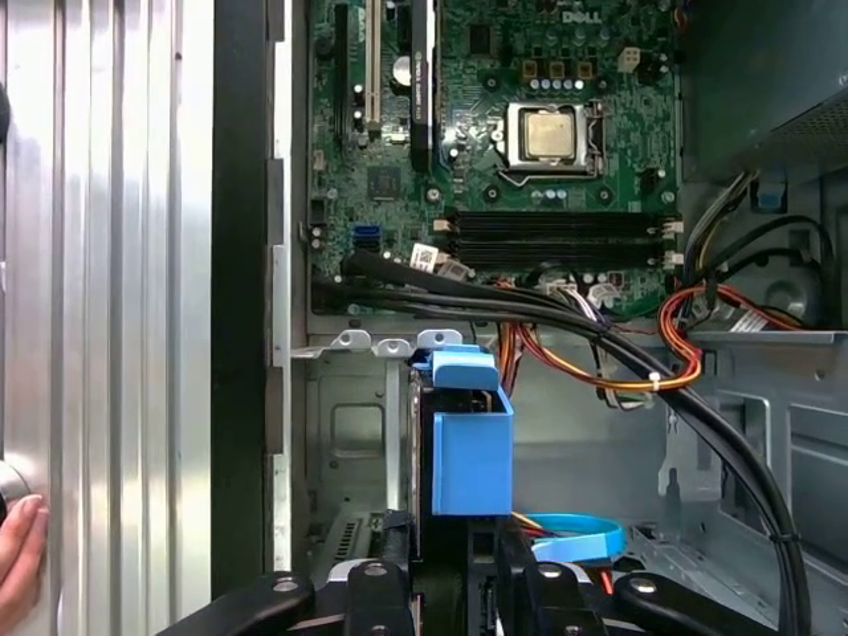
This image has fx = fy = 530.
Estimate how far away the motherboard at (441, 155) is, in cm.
35.3
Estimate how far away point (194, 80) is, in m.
0.360
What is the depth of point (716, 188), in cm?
36.0
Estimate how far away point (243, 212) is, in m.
0.184
